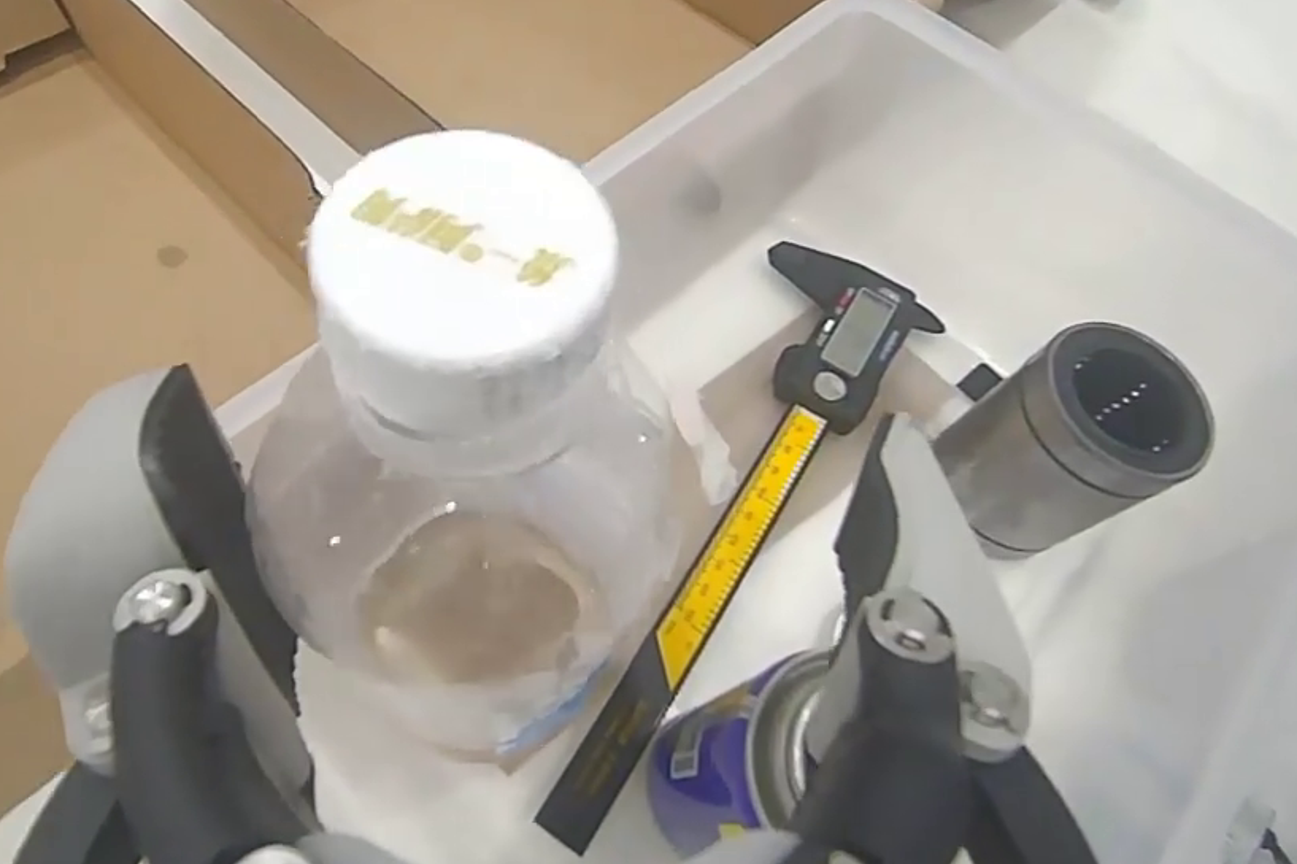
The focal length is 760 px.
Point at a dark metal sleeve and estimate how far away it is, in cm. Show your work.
Location: (1078, 455)
Edge pixels: (1034, 355), (1114, 515)
Apparent size = √((1114 - 1034)² + (515 - 355)²) = 179 px
Actual size ≈ 5.1 cm
Depth = focal length · actual size / apparent size = 760 · 5.1 / 179 = 21.7 cm
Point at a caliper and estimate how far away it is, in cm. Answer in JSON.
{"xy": [737, 543], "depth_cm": 24.4}
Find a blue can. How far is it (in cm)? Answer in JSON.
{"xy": [713, 782], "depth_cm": 16.1}
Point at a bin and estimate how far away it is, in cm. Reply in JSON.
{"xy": [1134, 154], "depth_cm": 22.6}
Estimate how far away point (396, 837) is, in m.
0.204
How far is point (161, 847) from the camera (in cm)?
6.9
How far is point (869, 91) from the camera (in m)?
0.275
